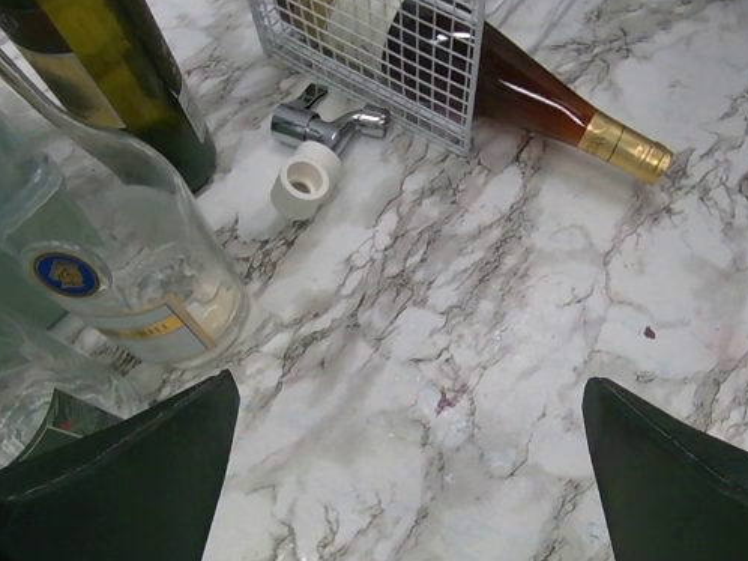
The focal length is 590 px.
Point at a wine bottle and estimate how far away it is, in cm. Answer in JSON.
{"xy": [72, 8], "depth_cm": 29.8}
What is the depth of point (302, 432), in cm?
37.9
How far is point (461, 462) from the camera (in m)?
0.374
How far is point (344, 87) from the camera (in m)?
0.480
